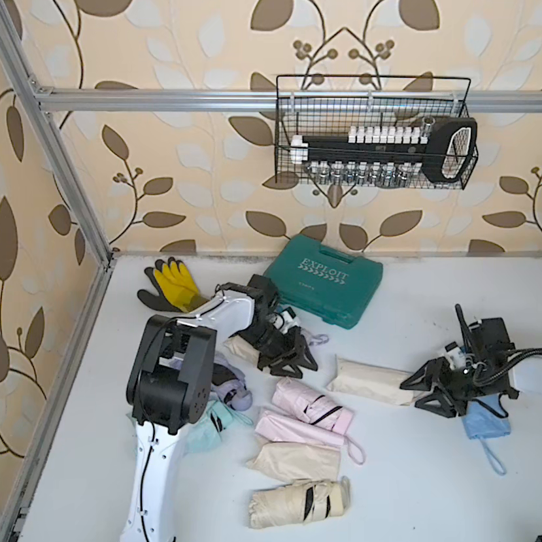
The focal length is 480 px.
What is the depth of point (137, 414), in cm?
61.9
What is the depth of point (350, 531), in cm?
83.1
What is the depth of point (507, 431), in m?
0.915
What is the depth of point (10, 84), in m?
0.896
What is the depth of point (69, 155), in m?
1.048
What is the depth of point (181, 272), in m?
1.173
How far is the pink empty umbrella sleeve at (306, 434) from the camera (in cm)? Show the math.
Endpoints: (255, 422), (357, 447)
True span ≈ 20.1 cm
Span in the image = √((357 - 255)² + (447 - 422)²) = 105 px
Depth = focal length × true span / span in the image = 480 × 20.1 / 105 = 91.9 cm
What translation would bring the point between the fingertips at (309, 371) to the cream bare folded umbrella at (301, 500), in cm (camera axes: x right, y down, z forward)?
-1.7, 18.8, -19.5
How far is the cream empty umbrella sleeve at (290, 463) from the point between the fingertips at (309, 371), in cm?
20.0
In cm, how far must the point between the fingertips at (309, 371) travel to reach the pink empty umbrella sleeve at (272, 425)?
14.8
